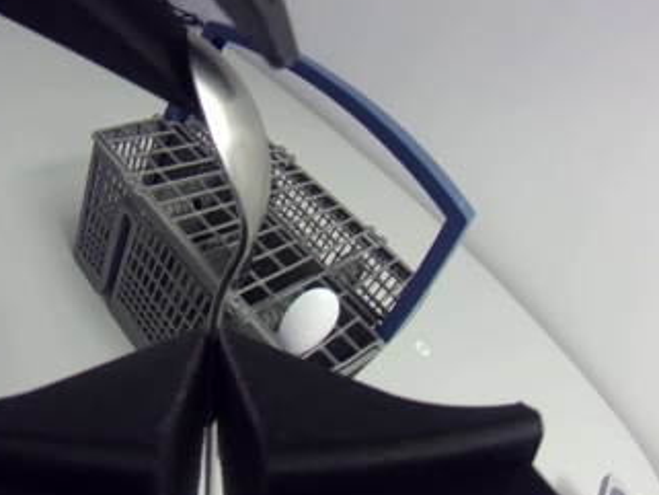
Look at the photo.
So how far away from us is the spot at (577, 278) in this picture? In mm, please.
approx. 625 mm
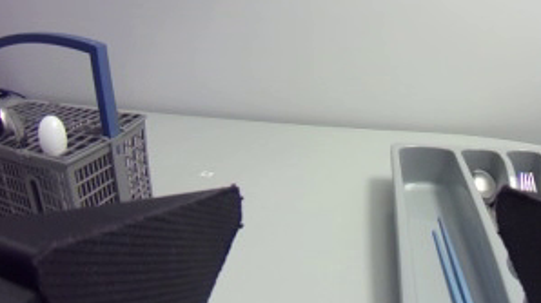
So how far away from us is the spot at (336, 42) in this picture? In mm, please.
approx. 761 mm
